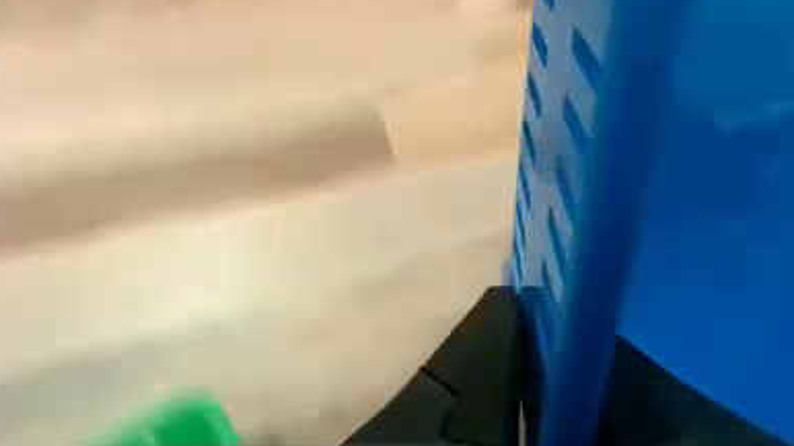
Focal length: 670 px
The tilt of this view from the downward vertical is 23 degrees.
